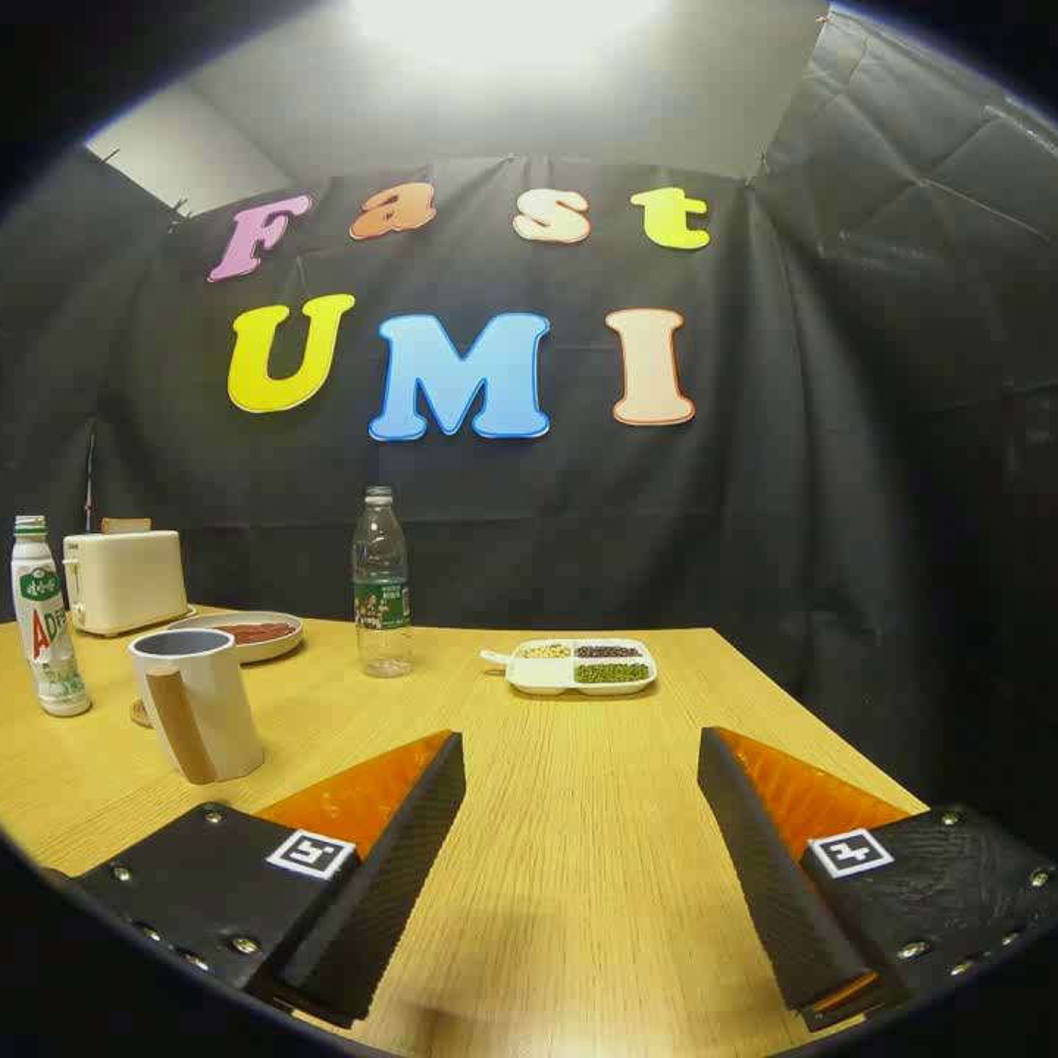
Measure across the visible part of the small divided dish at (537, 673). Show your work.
Real span ~ 15.0 cm
Opposite edges: (504, 666), (656, 666)
Span in pixels = 656 - 504 = 152 px
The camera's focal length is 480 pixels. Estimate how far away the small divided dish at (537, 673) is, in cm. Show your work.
Depth = focal length * real span / span in pixels = 480 * 15.0 / 152 = 47.4 cm
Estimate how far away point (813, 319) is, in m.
0.748
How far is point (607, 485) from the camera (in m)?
0.865
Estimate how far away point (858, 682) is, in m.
0.694
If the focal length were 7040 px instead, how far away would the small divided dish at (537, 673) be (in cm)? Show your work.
Depth = focal length * real span / span in pixels = 7040 * 15.0 / 152 = 694.7 cm
